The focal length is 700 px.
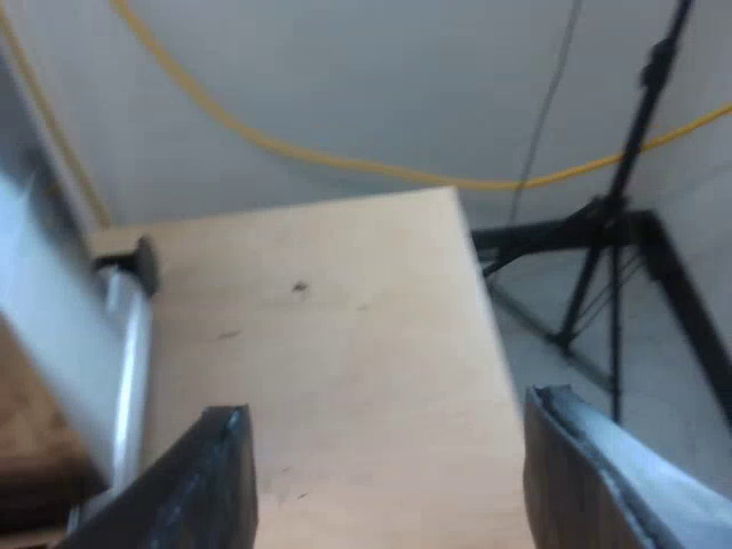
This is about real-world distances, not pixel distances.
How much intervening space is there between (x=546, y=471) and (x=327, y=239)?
0.55 m

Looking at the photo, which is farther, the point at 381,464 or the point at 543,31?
the point at 543,31

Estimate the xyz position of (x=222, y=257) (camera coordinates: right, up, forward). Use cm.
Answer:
(-14.1, 2.7, 64.0)

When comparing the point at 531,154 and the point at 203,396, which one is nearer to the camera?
the point at 203,396

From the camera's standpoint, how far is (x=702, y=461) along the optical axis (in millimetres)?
1306

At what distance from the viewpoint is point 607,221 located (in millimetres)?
1135

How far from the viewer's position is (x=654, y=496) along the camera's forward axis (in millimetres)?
84

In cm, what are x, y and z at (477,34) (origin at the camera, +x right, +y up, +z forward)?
(16.0, 40.0, 111.4)

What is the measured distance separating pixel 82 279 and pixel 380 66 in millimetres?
788

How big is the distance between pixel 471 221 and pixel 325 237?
0.86 meters

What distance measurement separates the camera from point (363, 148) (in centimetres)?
124.8

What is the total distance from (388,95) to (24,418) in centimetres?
90.3

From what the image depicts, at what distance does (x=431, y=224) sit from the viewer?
0.66 m

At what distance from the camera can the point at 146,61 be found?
1037 millimetres

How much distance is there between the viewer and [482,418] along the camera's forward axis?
21.16 inches

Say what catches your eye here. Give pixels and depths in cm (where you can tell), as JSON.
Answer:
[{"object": "plain white wall", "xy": [378, 80], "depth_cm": 114.2}, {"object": "yellow cable", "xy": [343, 165]}, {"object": "grey floor", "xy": [669, 389], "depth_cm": 140.3}, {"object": "black tripod stand", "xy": [604, 212], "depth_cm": 112.9}]

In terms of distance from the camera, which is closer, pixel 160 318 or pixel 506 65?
pixel 160 318

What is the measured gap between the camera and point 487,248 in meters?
1.56
